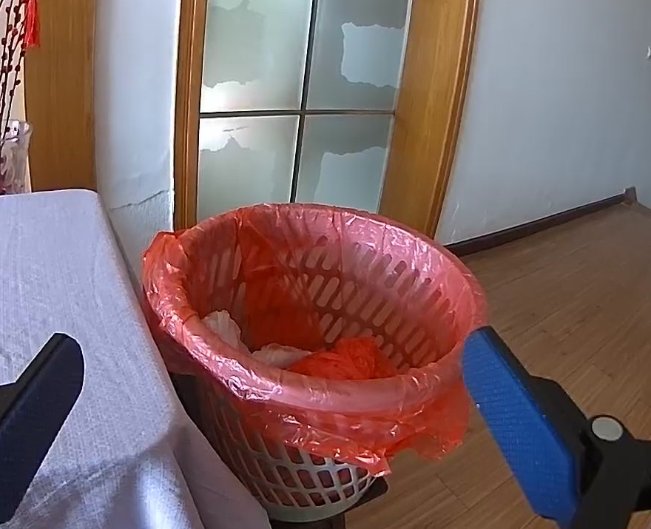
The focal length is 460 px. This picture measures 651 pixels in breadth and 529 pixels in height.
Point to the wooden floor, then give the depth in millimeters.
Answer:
[571,300], 1799 millimeters

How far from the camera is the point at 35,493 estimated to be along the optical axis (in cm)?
18.8

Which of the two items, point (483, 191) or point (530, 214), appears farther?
point (530, 214)

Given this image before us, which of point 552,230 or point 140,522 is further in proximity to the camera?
point 552,230

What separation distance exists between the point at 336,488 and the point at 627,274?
92.58 inches

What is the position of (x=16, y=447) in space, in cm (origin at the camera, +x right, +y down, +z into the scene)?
(-5.7, 3.8, 6.8)

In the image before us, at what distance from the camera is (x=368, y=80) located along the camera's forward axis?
5.281 feet

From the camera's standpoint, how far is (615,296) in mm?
1881

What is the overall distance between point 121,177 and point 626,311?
206.4 centimetres

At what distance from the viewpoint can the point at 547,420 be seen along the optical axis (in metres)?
0.078

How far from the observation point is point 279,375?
0.276 m

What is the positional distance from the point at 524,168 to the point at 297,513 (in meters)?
1.971

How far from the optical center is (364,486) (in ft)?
1.407

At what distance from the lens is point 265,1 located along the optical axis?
125.1 centimetres

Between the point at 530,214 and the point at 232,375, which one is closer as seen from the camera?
the point at 232,375

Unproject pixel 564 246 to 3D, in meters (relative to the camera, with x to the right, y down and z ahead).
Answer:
(1.318, -0.063, 2.278)

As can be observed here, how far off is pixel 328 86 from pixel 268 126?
0.270 metres

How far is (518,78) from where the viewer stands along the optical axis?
1.673 m
